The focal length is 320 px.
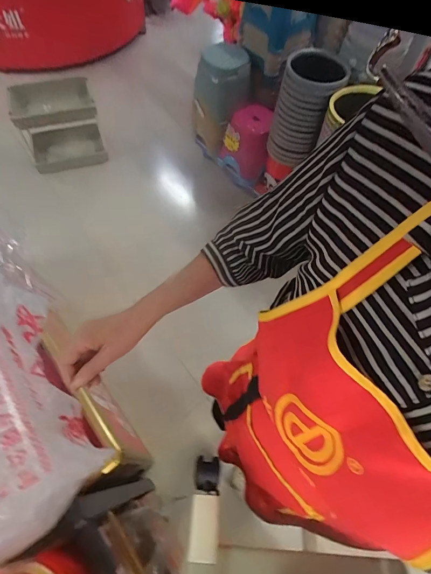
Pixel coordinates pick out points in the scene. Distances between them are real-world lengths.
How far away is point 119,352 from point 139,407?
98.6 centimetres

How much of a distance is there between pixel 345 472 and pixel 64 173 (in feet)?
7.66

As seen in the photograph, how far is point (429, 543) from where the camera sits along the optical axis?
239 millimetres

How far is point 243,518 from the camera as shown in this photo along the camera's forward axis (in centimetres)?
108.7

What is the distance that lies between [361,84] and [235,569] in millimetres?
1553

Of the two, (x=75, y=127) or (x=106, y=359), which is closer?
(x=106, y=359)

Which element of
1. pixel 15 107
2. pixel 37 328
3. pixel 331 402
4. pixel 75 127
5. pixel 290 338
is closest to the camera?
pixel 331 402

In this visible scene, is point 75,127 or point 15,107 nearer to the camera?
point 15,107

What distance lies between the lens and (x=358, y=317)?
10.43 inches

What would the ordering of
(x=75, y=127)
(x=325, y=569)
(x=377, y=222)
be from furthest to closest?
1. (x=75, y=127)
2. (x=325, y=569)
3. (x=377, y=222)

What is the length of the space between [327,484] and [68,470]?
0.32 meters

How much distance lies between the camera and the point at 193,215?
2.50 meters

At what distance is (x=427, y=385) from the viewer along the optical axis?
210 mm

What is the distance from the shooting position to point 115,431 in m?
1.24

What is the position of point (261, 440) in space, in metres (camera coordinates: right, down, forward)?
(0.062, 0.208, 0.435)

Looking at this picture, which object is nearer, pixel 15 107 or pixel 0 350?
pixel 0 350

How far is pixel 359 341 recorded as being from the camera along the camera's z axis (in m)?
0.26

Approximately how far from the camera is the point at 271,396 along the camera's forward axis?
14.51 inches

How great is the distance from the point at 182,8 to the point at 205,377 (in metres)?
2.33

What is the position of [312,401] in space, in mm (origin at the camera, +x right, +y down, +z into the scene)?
(94, 110, 311)

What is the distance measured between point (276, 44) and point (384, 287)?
6.309 feet

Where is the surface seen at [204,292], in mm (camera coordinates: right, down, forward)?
(-17, 8, 498)

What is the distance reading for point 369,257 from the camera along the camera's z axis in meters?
0.25
